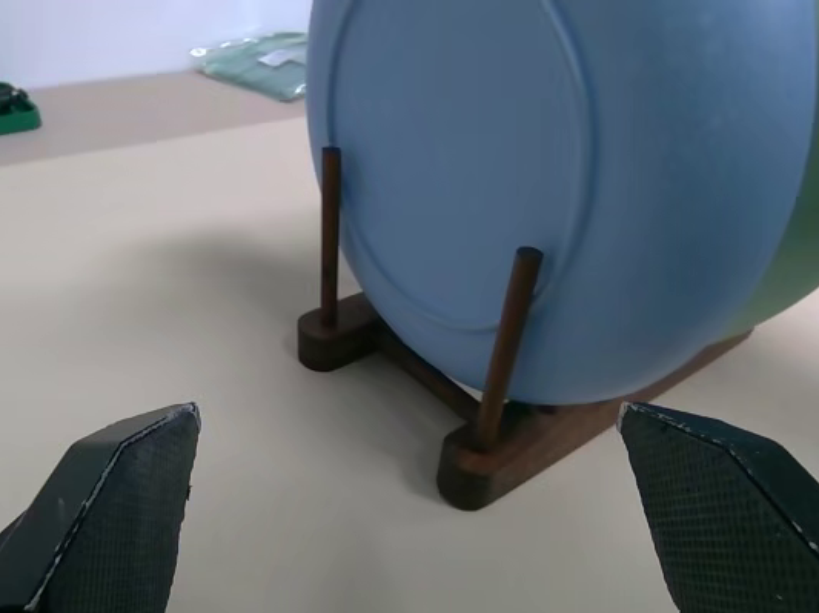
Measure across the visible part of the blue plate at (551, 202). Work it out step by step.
Actual size: about 14.5 cm
Endpoints: (344, 202), (793, 202)
Apparent size = 793 - 344 = 449 px
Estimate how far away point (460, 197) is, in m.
0.186
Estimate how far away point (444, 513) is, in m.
0.215
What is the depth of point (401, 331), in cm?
24.4
